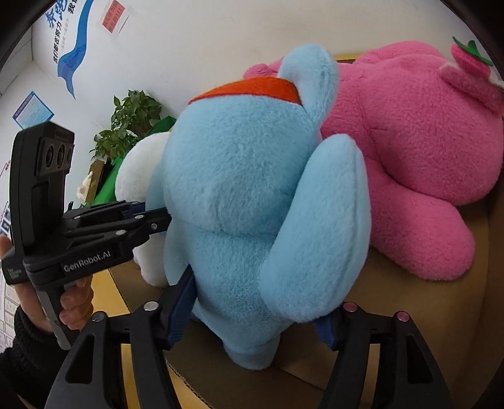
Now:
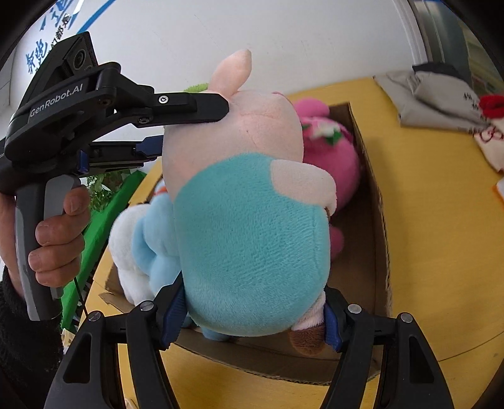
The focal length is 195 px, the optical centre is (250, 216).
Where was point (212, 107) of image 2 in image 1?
moved
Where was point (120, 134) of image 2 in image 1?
[151, 75]
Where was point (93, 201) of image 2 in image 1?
[116, 147]
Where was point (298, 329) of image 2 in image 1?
moved
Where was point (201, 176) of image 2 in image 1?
moved
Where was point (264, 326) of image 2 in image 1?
moved
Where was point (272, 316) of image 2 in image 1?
moved
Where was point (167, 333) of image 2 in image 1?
on the gripper
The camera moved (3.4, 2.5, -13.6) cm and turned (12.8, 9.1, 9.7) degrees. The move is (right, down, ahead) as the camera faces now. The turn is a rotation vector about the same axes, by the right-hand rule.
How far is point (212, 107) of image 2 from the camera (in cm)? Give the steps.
Match in image 1: it moved, so can't triangulate
Estimated depth ≈ 10.1 cm
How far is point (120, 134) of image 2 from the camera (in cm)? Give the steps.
Match in image 1: (151, 75)
Lens distortion: too large to triangulate
Estimated depth ≈ 92.0 cm
